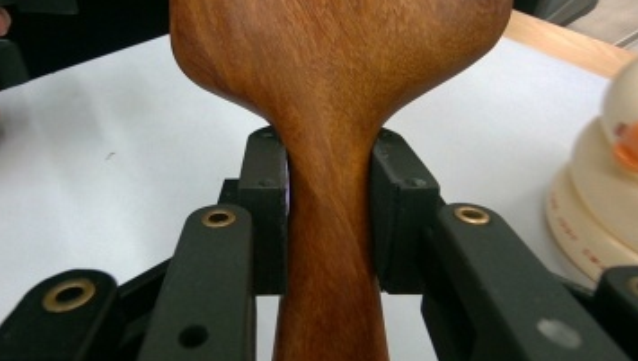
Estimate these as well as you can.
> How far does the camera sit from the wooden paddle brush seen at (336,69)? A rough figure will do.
3 in
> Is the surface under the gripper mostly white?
Yes, the surface under the gripper is mostly white.
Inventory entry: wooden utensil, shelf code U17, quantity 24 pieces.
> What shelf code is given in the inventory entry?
Shelf code U17.
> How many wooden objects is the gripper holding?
The gripper is holding one wooden object.
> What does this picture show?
A black gripper is closed around the narrow part of a smooth brown wooden object, above a white surface with a cream-coloured rounded item off to the right.
